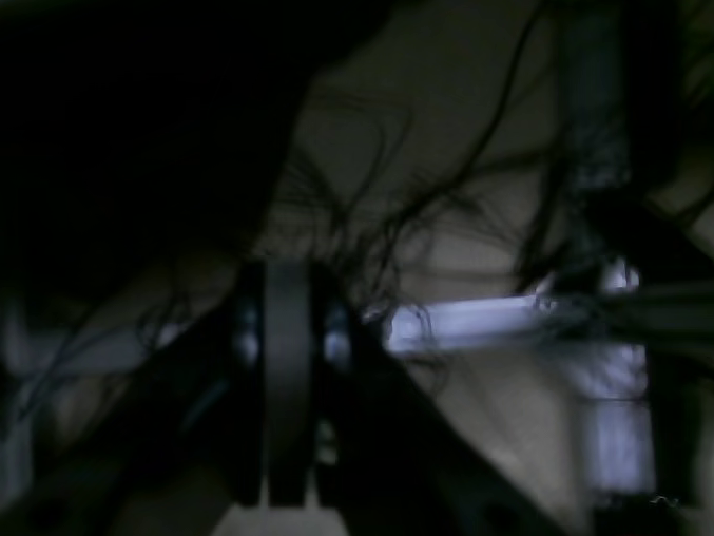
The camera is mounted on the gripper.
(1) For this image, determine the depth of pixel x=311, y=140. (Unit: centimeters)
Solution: 41.2 centimeters
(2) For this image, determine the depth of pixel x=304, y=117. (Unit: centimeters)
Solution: 41.2 centimeters
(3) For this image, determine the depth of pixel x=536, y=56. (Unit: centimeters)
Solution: 41.3 centimeters
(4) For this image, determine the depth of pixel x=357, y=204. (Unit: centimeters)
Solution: 41.3 centimeters
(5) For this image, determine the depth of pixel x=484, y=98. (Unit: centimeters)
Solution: 41.3 centimeters
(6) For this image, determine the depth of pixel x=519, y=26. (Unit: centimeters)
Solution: 41.3 centimeters
